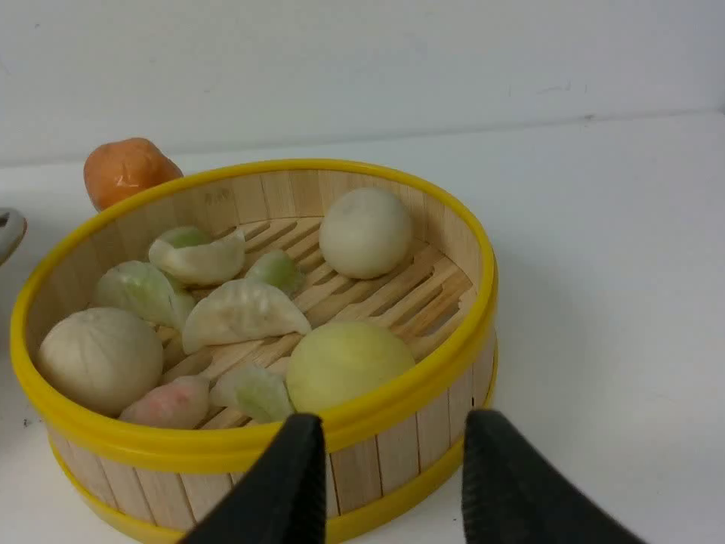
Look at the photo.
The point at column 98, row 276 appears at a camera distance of 13.6 in.
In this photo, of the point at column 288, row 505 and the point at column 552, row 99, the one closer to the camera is the point at column 288, row 505.
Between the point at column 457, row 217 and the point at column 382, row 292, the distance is 2.2 in.
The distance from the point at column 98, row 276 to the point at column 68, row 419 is 5.0 in.
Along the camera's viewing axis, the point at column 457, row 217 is 13.4 in out.
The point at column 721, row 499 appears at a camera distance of 10.5 in.
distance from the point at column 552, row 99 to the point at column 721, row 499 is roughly 12.7 in
